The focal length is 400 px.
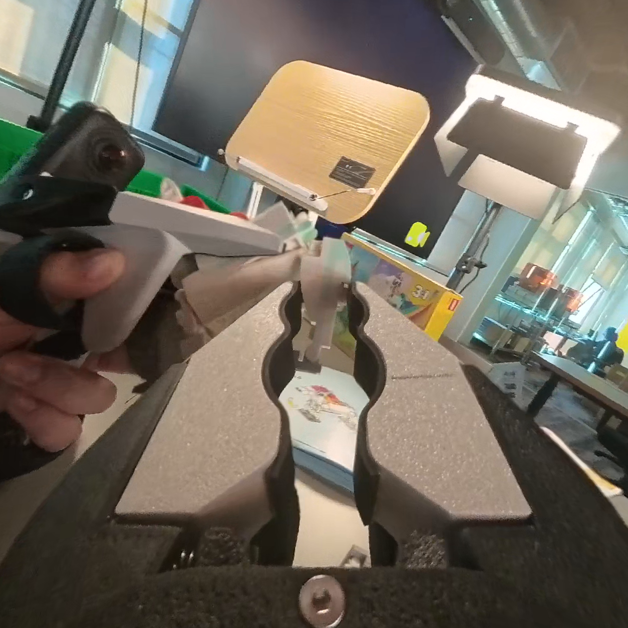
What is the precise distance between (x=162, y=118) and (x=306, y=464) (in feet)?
4.761

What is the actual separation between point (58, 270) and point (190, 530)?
0.121 metres

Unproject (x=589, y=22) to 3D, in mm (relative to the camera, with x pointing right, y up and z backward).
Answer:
(2247, 2374, -3267)

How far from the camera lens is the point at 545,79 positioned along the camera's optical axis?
11.318ft

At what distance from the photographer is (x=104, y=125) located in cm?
23.2

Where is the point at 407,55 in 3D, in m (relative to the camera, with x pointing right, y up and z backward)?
(0.409, 1.121, -1.760)

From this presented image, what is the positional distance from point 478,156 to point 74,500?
894 millimetres

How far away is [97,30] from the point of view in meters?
2.364

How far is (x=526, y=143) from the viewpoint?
540 millimetres

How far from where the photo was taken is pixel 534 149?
537 millimetres

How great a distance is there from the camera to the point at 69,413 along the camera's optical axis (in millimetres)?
176

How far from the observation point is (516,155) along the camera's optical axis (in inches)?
21.36

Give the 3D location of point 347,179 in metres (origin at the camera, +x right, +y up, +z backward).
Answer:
(0.054, 0.211, -0.634)

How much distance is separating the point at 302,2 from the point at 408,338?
1749 mm

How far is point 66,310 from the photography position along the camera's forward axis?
0.499ft

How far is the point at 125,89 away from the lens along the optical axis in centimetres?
255.8
